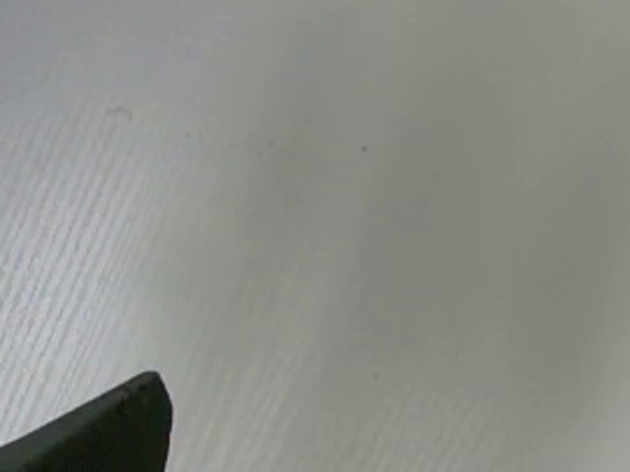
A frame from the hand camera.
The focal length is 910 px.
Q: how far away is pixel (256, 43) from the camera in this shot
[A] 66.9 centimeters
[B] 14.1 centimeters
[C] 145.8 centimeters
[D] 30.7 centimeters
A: D
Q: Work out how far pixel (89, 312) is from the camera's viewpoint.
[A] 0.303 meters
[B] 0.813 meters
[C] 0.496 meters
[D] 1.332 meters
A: A
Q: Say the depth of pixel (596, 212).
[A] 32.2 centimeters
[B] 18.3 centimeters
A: A
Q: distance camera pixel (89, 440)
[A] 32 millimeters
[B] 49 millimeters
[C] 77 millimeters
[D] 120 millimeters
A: D
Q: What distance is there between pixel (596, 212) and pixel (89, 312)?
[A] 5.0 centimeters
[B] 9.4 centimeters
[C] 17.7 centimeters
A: C
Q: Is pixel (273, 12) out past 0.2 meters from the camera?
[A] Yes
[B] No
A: A
